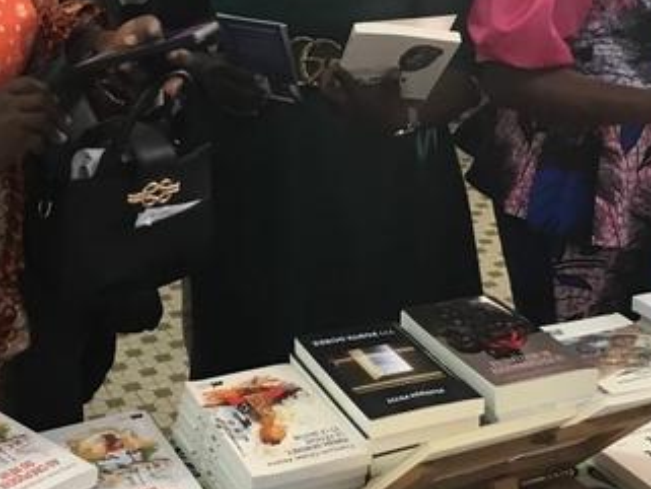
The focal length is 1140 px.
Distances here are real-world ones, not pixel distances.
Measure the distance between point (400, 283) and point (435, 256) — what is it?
7 cm

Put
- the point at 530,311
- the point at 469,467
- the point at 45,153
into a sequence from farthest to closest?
the point at 530,311
the point at 45,153
the point at 469,467

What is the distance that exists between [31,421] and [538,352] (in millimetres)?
785

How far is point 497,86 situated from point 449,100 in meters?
0.08

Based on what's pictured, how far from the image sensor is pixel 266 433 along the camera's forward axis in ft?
4.07

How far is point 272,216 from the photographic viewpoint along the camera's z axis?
1.76m

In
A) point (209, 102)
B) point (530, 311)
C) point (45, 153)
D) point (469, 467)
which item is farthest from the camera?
point (530, 311)

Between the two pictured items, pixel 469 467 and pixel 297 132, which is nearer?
pixel 469 467

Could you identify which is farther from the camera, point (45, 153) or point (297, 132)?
point (297, 132)

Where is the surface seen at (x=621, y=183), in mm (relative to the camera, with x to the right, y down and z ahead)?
(461, -98, 1828)

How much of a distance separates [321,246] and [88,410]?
1298mm

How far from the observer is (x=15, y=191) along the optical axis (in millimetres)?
1468

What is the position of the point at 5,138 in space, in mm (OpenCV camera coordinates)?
(-374, -122, 1301)

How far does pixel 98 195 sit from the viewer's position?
4.42 ft

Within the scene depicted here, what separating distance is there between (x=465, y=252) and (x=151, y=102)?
2.10 feet

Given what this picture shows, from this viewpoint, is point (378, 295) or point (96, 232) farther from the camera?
point (378, 295)

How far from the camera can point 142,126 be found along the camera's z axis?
1.38 m

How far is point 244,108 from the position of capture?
1.58 meters

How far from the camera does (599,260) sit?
1.89m

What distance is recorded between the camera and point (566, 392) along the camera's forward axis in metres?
1.35

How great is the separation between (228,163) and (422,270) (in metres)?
0.35

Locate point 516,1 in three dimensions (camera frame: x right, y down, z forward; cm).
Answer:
(28, -36, 170)

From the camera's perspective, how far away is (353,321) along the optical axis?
1824mm
